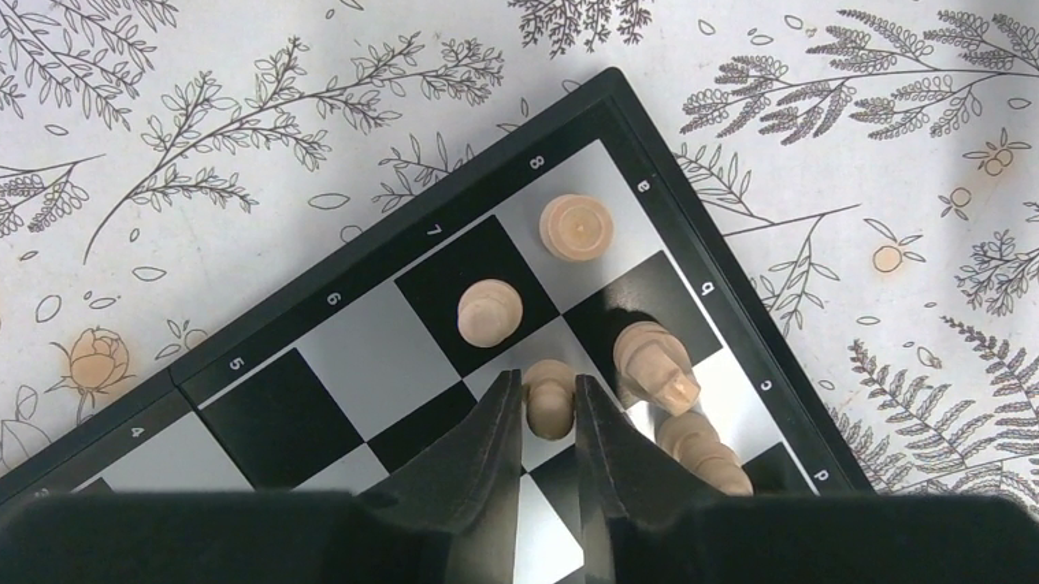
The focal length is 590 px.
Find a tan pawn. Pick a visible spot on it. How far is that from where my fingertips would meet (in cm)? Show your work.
Where the fingertips would meet: at (551, 387), depth ≈ 14.9 cm
Tan pawn: at (490, 309), depth ≈ 14.4 cm
Ahead = object depth - fingertip depth = 14.4 - 14.9 = -0.5 cm
Right of the fingertips ≈ -1.5 cm
Down from the fingertips ≈ -1.9 cm
Straight-line distance = sqrt(ahead^2 + right^2 + down^2) = sqrt((-0.5)^2 + (-1.5)^2 + (-1.9)^2) = 2.5 cm
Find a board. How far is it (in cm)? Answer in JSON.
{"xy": [341, 375], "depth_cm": 15.6}
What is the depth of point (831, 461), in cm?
16.4
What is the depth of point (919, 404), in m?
0.180
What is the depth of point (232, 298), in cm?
16.8
